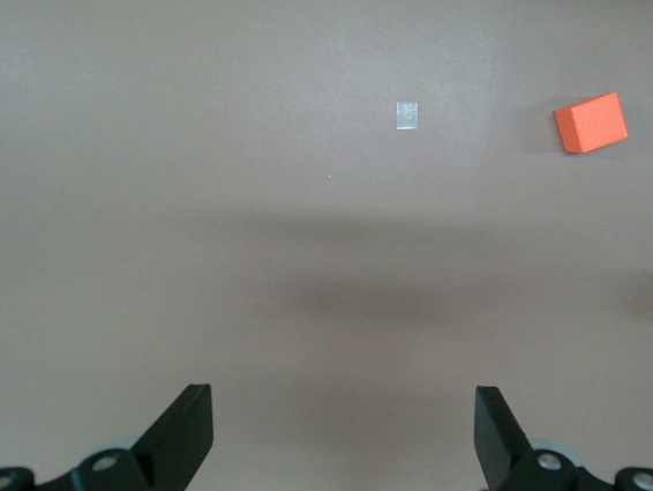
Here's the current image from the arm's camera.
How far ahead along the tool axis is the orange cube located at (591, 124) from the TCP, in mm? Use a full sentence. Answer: The fingertips would draw level with the orange cube located at (591, 124) after a forward move of 312 millimeters.
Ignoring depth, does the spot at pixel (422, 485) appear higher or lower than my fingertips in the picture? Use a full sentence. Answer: In the picture, the spot at pixel (422, 485) appears lower than the fingertips.
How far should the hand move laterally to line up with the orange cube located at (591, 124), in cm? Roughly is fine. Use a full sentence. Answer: Lining my fingers up with the orange cube located at (591, 124) takes a sideways move of 24 centimeters right.
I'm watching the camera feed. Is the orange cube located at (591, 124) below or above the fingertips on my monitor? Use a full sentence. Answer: In the image, the orange cube located at (591, 124) is above the fingertips.
